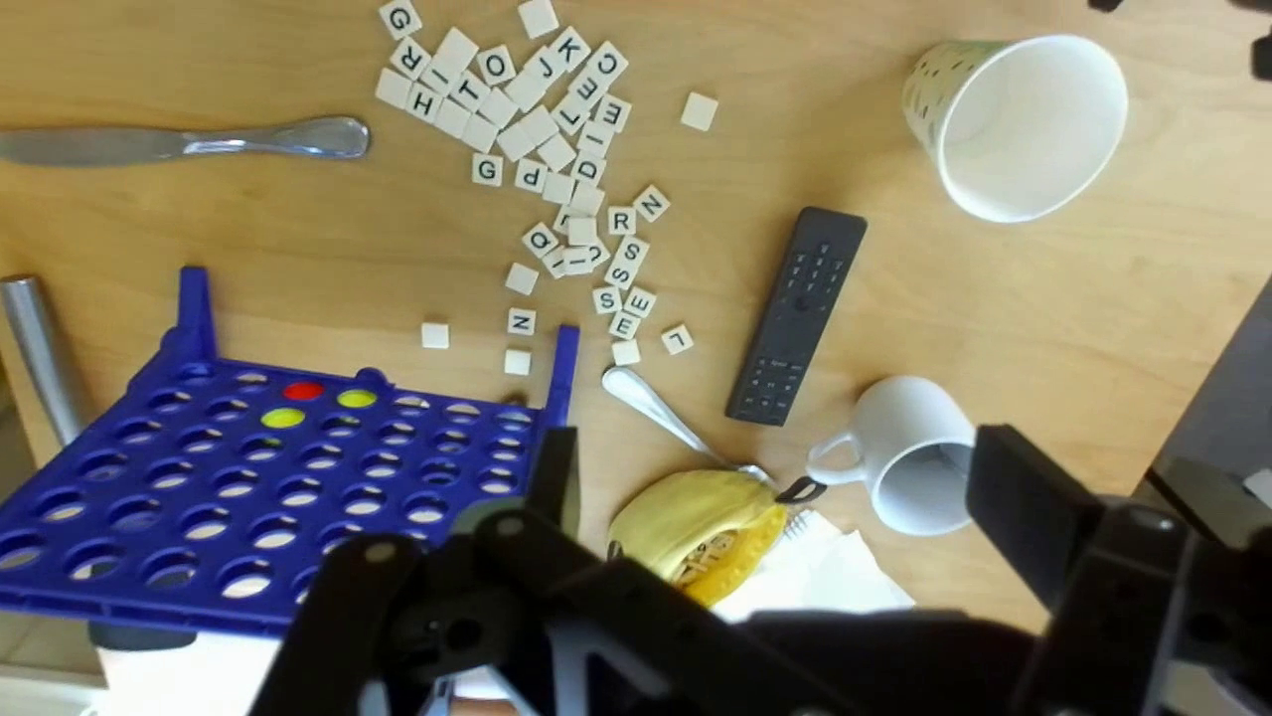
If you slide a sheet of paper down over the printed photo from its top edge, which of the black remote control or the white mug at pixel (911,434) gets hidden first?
the black remote control
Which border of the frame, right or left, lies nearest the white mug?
right
